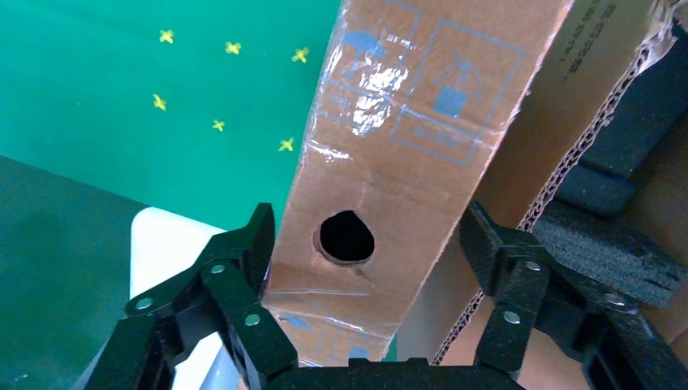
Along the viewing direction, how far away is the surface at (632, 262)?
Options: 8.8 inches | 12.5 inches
12.5 inches
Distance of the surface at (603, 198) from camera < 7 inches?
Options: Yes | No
No
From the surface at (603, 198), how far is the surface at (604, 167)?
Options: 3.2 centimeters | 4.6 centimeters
3.2 centimeters
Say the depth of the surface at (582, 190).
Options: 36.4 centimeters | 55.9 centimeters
36.4 centimeters
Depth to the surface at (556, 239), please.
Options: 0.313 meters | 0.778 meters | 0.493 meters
0.313 meters
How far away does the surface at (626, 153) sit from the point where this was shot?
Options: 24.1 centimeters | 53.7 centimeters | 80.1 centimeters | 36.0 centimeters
36.0 centimeters
